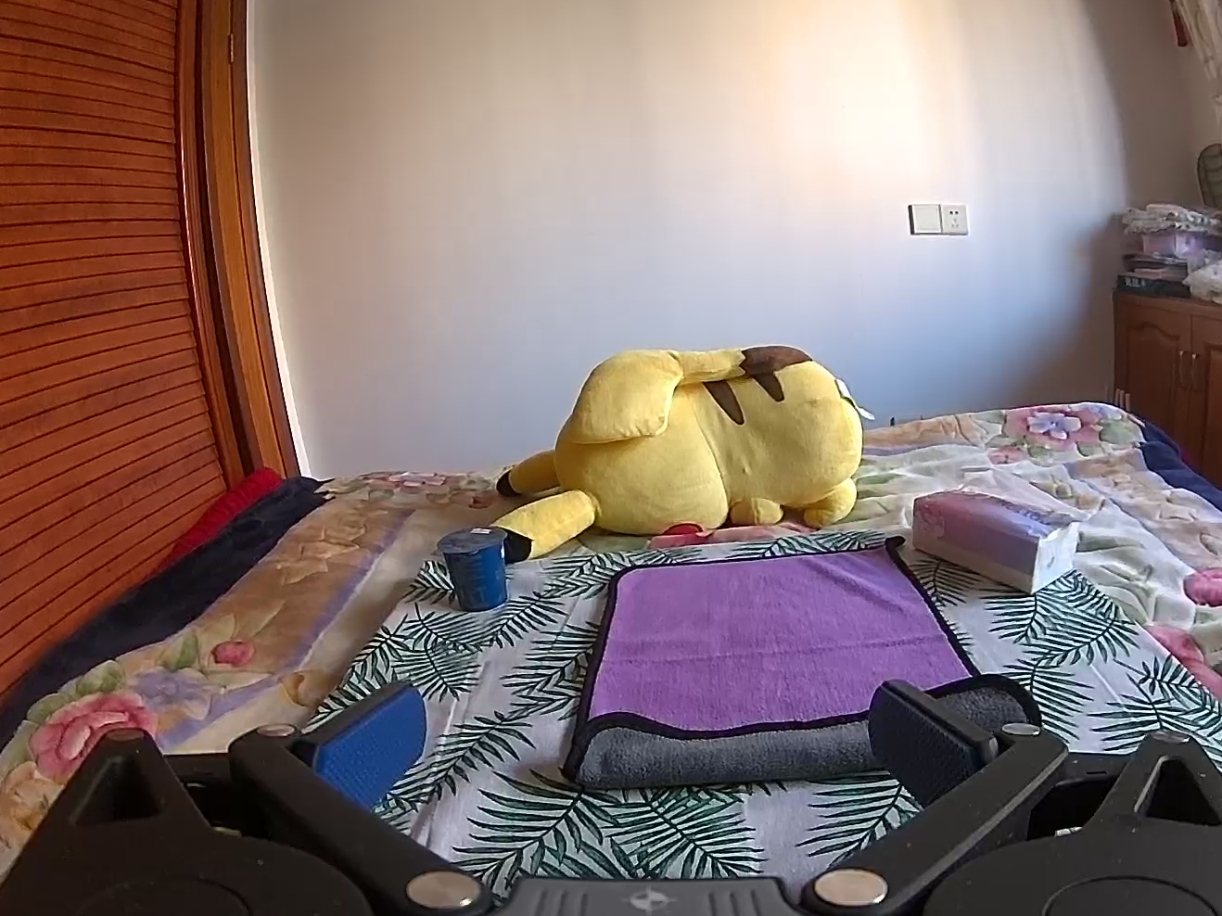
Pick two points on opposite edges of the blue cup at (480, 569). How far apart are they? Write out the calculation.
True size ≈ 5.6 cm
Edges: (448, 569), (505, 569)
Size in pixels = 505 - 448 = 57 px
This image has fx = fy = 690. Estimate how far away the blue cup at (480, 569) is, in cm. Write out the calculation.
Depth = focal length × true size / size in pixels = 690 × 5.6 / 57 = 67.8 cm
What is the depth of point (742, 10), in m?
1.463
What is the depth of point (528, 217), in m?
1.698
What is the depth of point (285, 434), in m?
1.840
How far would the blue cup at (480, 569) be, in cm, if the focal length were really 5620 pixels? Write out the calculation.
Depth = focal length × true size / size in pixels = 5620 × 5.6 / 57 = 552.1 cm
